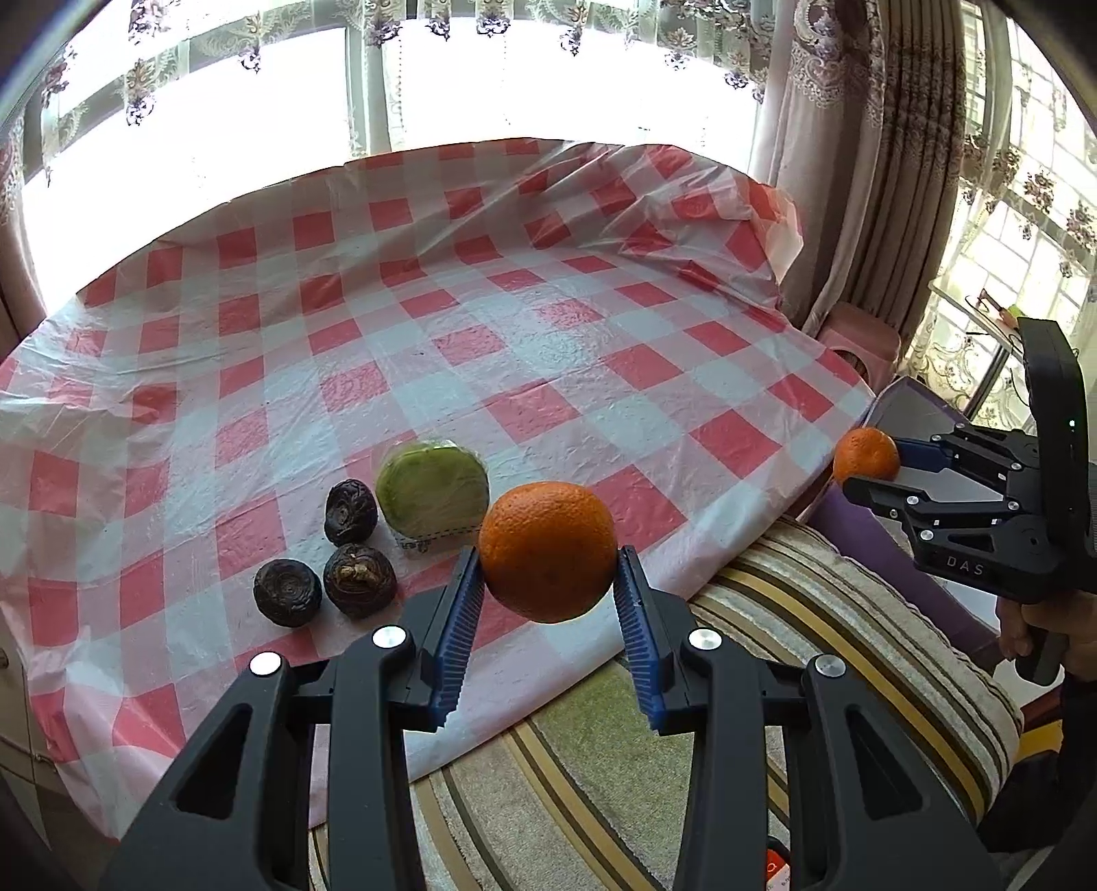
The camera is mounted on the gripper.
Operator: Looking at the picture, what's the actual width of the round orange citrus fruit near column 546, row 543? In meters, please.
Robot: About 0.037 meters.
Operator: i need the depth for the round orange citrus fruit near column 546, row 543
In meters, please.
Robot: About 0.107 meters.
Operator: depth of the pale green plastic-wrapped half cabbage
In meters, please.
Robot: About 0.212 meters.
